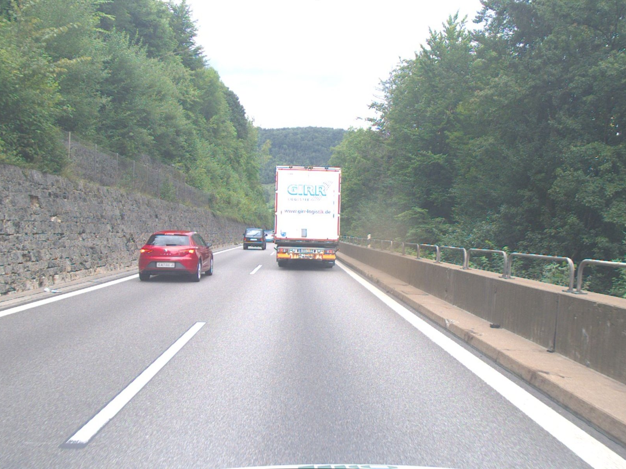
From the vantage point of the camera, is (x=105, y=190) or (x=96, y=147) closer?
(x=105, y=190)

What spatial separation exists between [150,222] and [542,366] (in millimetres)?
23520

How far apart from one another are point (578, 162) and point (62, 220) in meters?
15.7

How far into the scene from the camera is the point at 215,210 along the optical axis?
52.1 meters

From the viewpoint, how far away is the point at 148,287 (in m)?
16.5

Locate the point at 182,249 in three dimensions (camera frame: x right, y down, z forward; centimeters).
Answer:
(-352, 39, 1706)

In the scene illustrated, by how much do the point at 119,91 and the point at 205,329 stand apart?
21.1 metres

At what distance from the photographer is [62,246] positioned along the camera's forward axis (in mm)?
16976

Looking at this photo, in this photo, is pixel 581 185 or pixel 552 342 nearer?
pixel 552 342

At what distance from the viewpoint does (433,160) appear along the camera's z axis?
144 ft

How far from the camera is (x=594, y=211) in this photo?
19321mm

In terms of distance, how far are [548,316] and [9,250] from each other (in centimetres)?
1129

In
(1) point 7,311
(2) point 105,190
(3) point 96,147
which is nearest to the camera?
(1) point 7,311

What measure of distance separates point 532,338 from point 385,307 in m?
4.65

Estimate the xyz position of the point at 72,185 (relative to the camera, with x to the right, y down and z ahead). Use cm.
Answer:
(-723, -141, 1903)

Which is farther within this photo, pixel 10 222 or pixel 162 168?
pixel 162 168

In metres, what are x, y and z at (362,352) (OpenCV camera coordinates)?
(0.64, 1.46, 8.18)

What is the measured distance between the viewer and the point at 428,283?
1538cm

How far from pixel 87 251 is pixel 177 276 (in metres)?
3.54

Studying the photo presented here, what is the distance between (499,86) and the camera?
79.9ft

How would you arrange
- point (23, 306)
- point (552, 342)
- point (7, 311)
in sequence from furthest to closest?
point (23, 306), point (7, 311), point (552, 342)

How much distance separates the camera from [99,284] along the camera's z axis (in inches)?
680

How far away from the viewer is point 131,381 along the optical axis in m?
6.38
